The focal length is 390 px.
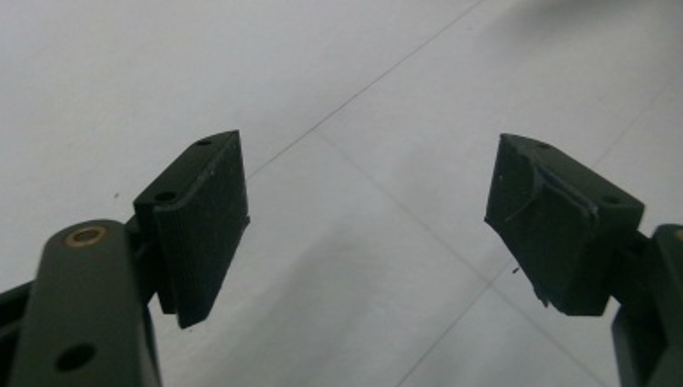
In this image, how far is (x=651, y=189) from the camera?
5.72 inches

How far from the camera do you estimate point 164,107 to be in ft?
0.574

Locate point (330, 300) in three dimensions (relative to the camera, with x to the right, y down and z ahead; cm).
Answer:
(-0.4, 3.7, 13.3)

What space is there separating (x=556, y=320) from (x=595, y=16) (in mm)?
154

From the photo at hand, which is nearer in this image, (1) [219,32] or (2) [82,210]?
(2) [82,210]

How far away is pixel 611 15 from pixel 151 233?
226 mm

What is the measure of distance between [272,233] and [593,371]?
11.5 cm

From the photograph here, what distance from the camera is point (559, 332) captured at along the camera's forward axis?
0.407 ft

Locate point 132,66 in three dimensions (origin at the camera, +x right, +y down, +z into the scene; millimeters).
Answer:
(-103, -62, 188)

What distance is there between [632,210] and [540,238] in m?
0.020

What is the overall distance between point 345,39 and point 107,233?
15.1 centimetres

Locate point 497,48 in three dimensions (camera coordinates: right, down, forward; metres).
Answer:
(0.074, -0.069, 0.183)

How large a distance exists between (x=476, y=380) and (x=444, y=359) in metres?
0.011

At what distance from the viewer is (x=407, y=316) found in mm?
129

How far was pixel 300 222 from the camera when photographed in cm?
14.6

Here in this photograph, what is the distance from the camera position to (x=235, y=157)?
0.338 feet

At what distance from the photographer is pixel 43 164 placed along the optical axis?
16.3 cm

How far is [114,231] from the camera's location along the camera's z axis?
0.242 ft

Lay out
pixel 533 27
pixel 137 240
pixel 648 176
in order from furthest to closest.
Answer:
pixel 533 27, pixel 648 176, pixel 137 240

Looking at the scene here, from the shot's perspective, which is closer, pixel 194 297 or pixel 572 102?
pixel 194 297

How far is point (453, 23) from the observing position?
19.2 cm

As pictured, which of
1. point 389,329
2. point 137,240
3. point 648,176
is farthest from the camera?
point 648,176
